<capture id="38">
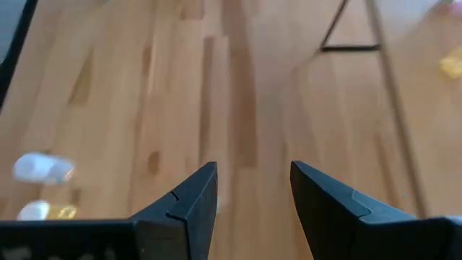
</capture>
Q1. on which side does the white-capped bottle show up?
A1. Left

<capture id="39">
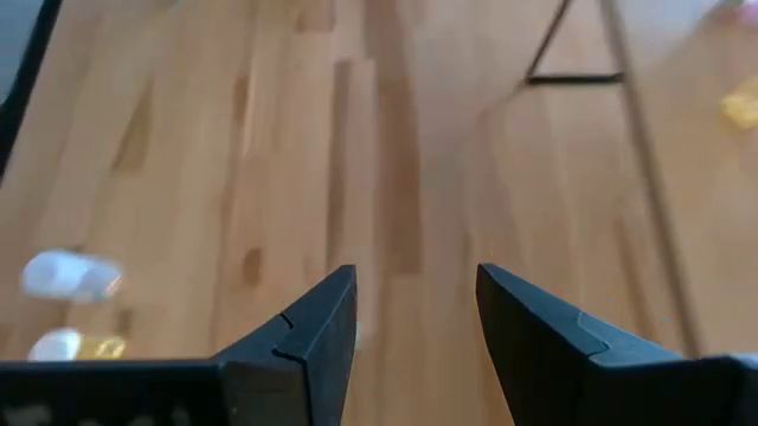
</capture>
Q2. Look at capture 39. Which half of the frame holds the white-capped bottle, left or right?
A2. Left

